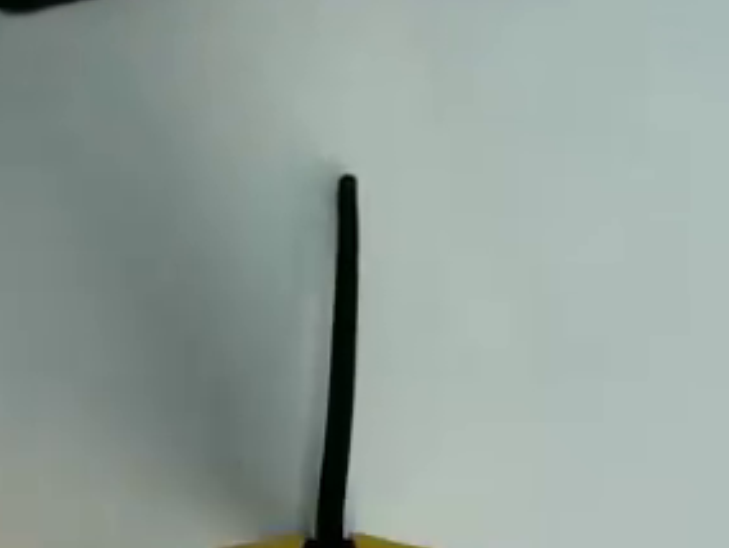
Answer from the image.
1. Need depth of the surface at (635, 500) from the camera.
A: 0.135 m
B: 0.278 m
A
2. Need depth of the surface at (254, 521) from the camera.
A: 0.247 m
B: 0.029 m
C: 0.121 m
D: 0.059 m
C
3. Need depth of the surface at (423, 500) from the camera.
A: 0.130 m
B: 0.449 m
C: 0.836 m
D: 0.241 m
A
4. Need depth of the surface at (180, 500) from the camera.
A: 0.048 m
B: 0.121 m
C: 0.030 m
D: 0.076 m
B
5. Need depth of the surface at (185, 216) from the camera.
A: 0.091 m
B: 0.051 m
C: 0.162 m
C
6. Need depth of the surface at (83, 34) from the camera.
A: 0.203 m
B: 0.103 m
A
